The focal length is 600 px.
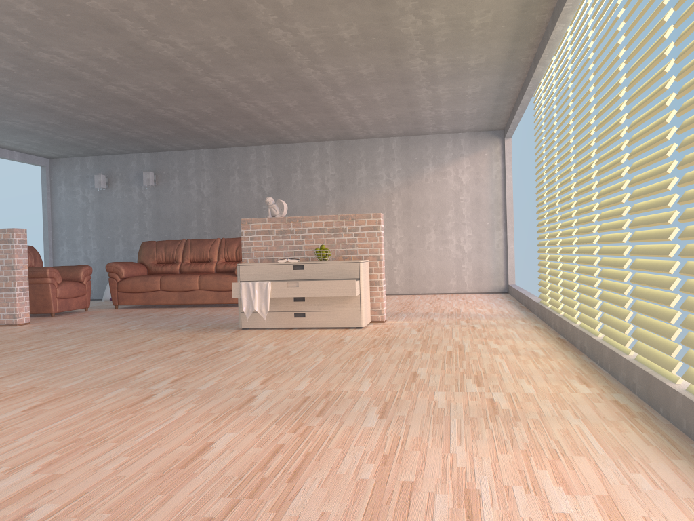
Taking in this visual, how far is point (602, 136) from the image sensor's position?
3277mm

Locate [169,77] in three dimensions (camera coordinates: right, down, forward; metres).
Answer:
(-1.76, -1.81, 5.96)

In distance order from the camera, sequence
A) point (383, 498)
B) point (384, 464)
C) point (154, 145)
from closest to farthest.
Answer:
point (383, 498) < point (384, 464) < point (154, 145)

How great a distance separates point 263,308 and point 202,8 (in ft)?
8.05

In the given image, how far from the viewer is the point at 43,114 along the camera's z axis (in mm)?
7280

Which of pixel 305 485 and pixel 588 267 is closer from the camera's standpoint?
pixel 305 485

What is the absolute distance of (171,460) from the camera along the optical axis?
202cm

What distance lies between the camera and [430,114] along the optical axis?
312 inches

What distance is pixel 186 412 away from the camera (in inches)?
104

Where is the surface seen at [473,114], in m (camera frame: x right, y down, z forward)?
(1.68, -1.94, 8.00)

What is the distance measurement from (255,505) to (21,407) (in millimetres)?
1751

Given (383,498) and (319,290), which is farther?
(319,290)

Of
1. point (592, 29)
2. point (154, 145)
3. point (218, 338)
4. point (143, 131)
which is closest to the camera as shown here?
point (592, 29)

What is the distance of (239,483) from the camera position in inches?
70.9

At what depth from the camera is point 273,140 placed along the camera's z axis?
9333mm

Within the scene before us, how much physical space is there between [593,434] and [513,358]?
60.9 inches

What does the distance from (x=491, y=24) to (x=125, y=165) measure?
7.30m

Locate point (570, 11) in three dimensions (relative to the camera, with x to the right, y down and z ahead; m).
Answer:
(1.58, -1.75, 4.24)

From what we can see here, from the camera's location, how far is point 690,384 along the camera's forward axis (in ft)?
7.23

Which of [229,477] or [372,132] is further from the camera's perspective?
[372,132]

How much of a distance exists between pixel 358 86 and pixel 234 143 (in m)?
3.59

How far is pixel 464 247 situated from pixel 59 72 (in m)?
5.95

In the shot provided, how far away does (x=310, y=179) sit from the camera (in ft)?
31.6
